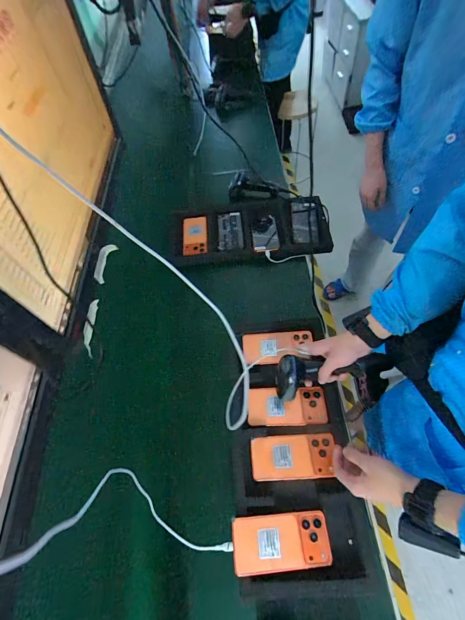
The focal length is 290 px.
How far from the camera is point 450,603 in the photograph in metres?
0.971

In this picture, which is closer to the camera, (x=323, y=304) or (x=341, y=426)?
(x=341, y=426)

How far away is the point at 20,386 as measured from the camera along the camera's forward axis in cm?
23.6

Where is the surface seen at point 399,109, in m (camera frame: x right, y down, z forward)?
(0.403, -0.483, 0.704)

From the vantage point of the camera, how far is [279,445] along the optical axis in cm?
57.2

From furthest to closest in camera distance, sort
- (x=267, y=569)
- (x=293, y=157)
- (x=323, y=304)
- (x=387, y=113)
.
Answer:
(x=293, y=157), (x=323, y=304), (x=387, y=113), (x=267, y=569)

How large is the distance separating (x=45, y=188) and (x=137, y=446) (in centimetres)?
43.3

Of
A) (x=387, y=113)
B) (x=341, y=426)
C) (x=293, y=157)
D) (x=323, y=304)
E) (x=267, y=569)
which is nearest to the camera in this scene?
(x=267, y=569)

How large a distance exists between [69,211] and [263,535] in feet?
1.824

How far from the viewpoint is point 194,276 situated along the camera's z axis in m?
0.862

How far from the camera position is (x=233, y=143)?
1498 millimetres

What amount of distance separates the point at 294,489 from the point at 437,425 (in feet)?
0.868

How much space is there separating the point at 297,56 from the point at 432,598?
2111 millimetres

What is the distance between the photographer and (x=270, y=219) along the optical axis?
0.895 m

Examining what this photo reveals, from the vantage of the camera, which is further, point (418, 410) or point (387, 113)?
point (387, 113)

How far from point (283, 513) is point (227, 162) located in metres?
1.626

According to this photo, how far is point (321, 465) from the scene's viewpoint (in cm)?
54.9

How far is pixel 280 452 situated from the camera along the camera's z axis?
56.6 cm

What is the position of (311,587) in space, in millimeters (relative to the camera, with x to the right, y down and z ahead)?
(126, 442, 464)

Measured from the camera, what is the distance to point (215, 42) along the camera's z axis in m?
1.086

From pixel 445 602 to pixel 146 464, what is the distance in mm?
1204

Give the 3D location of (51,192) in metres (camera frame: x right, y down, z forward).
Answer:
(-0.167, -0.109, 0.270)
